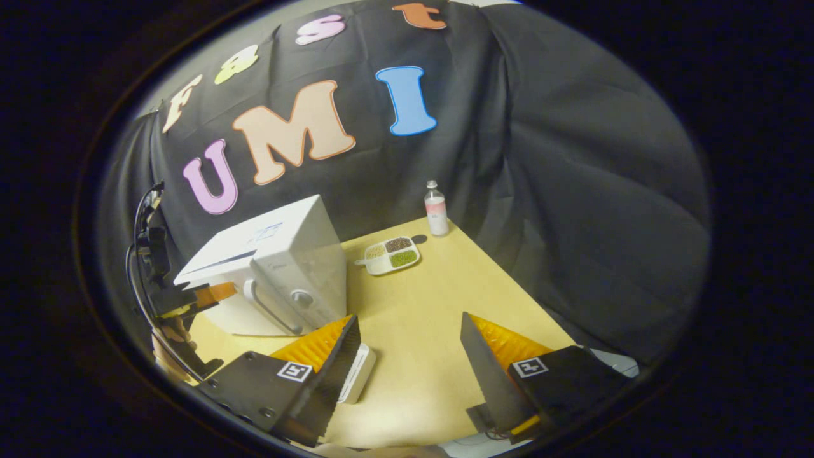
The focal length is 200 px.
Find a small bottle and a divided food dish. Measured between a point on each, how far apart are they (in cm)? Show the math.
Small bottle: at (436, 210), depth ≈ 60.3 cm
Divided food dish: at (389, 254), depth ≈ 61.1 cm
Difference across the image ≈ 20.3 cm
Depth difference = 61.1 - 60.3 = 0.8 cm
Distance = √(difference across the image² + depth difference²) = √(20.3² + 0.8²) = 20.3 cm
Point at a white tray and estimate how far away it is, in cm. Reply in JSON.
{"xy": [357, 374], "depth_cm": 24.6}
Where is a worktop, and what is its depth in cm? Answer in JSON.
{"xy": [432, 319], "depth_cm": 38.1}
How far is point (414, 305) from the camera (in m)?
0.426
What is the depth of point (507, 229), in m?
0.887
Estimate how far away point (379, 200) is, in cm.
70.9
